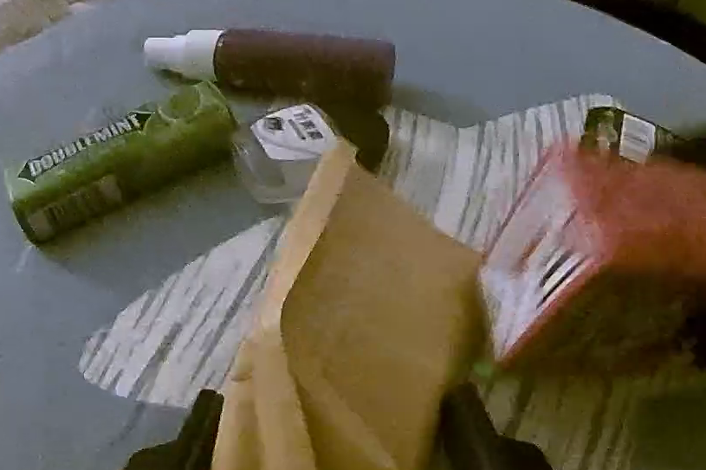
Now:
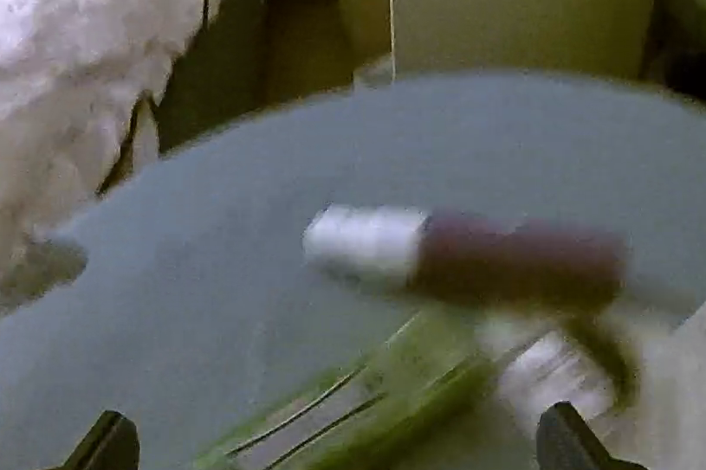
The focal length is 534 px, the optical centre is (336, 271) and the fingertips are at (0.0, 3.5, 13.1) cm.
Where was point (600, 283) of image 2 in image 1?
[363, 78]
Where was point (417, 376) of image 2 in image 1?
[172, 119]
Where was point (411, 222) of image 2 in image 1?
[218, 33]
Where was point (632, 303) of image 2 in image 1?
[416, 109]
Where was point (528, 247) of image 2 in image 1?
[300, 46]
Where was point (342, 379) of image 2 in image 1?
[119, 120]
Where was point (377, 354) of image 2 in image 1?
[152, 105]
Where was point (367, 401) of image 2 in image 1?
[128, 132]
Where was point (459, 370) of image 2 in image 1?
[209, 117]
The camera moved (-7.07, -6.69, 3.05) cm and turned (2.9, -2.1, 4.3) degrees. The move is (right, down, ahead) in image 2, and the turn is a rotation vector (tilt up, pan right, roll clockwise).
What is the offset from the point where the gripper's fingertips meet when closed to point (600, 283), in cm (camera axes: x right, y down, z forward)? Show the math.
Match in image 1: (363, 78)
Lens distortion: too large to triangulate
Depth by eye ≈ 15.7 cm
Right of the camera ≈ 8.5 cm
Down from the camera ≈ 0.4 cm
From the fingertips = (right, down, depth) - fingertips = (8.5, 0.4, 15.7) - (0.0, 3.5, 13.1) = (8.5, -3.1, 2.6) cm
Between the fingers? no
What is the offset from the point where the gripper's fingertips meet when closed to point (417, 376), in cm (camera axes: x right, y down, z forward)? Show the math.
Match in image 1: (172, 119)
Lens distortion: small
With the camera's turn undone = (172, 119) rotated by (-2.9, 2.1, -4.3) degrees = (185, 161)
Disparity in x = 185 - 417 = -232 px
Pixels from centre = 185 - 336 = -151 px
Depth = (focal length × move right - pixels from centre × move ahead) / disparity = (534 × (-7.07) - (-151) × 3.05) / (-232) = (-3775.38 - (-460.55)) / (-232) = -3314.83 / (-232) = 14.3 cm
Right of the camera = (x - centre x) × depth / focal length = (417 - 336) × 14.3 / 534 = 2.2 cm
Down from the camera = (y - centre y) × depth / focal length = (376 - 271) × 14.3 / 534 = 2.8 cm
From the fingertips = (right, down, depth) - fingertips = (2.2, 2.8, 14.3) - (0.0, 3.5, 13.1) = (2.2, -0.7, 1.2) cm
Between the fingers? maybe
